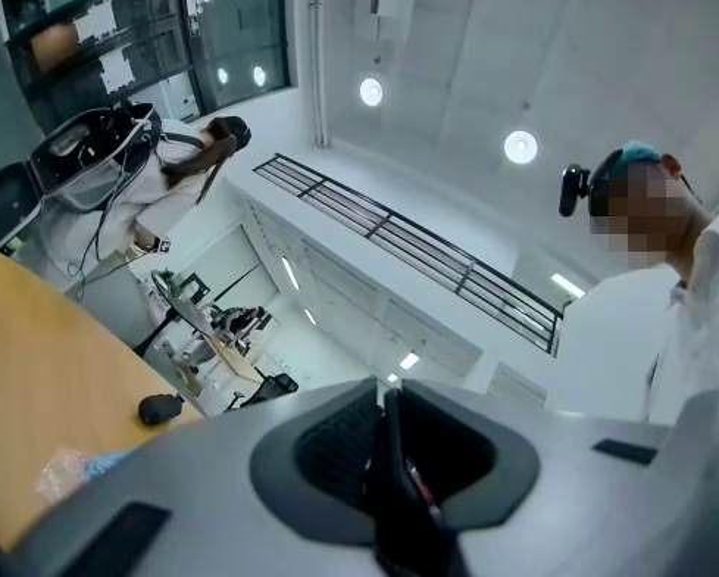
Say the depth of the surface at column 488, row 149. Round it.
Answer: 118in
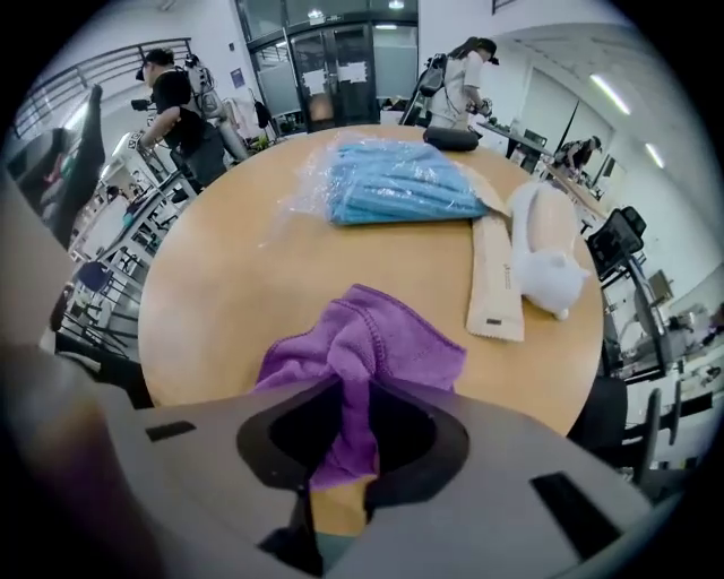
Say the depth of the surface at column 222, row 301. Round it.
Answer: 6in
